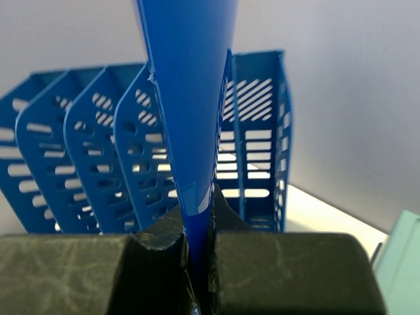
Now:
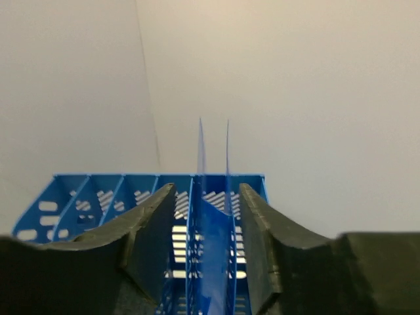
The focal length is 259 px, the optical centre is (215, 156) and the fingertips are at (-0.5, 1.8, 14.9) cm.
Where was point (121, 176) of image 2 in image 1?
[103, 68]
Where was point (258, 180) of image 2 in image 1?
[276, 59]
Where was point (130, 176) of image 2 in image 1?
[114, 67]
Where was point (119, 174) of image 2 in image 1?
[101, 67]
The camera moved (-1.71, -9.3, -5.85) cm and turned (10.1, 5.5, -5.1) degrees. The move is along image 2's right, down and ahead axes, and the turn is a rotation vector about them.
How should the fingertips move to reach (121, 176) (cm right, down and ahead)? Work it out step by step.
Match in image 1: (103, 68)
Lens distortion: small
Without the rotation = (103, 68) rotated by (-10.1, -5.5, 5.1) degrees = (85, 103)
Parallax in y = 103 - 176 = -73 px
Pixels from centre = 103 - 156 = -53 px
Depth = (focal length * move down - pixels from centre * move ahead) / parallax = (259 * (-9.3) - (-53) * (-5.85)) / (-73) = (-2408.7 - 310.05) / (-73) = -2718.75 / (-73) = 37.2 cm
Right of the camera = (x - centre x) * depth / focal length = (121 - 215) * 37.2 / 259 = -13.5 cm
Down from the camera = (y - centre y) * depth / focal length = (176 - 156) * 37.2 / 259 = 2.9 cm
From the fingertips = (right, down, depth) - fingertips = (-13.5, 2.9, 37.2) - (-0.5, 1.8, 14.9) = (-13.0, 1.1, 22.3) cm
Between the fingers? no
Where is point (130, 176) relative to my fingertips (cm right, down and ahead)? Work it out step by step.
Match in image 1: (114, 67)
Lens distortion: small
Without the rotation = (114, 67) rotated by (-10.1, -5.5, 5.1) degrees = (96, 104)
Parallax in y = 104 - 176 = -72 px
Pixels from centre = 104 - 156 = -52 px
Depth = (focal length * move down - pixels from centre * move ahead) / parallax = (259 * (-9.3) - (-52) * (-5.85)) / (-72) = (-2408.7 - 304.2) / (-72) = -2712.9 / (-72) = 37.7 cm
Right of the camera = (x - centre x) * depth / focal length = (130 - 215) * 37.7 / 259 = -12.4 cm
Down from the camera = (y - centre y) * depth / focal length = (176 - 156) * 37.7 / 259 = 2.9 cm
From the fingertips = (right, down, depth) - fingertips = (-12.4, 2.9, 37.7) - (-0.5, 1.8, 14.9) = (-11.9, 1.1, 22.8) cm
Between the fingers? no
